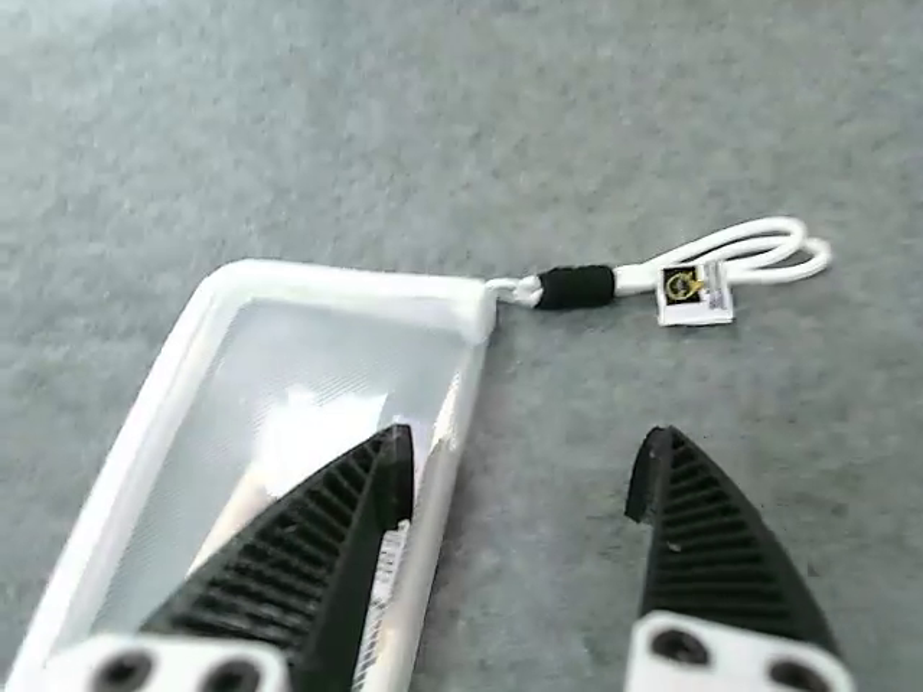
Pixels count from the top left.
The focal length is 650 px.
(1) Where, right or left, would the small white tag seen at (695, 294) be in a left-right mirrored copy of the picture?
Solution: left
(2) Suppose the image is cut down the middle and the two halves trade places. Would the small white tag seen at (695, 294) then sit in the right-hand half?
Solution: no
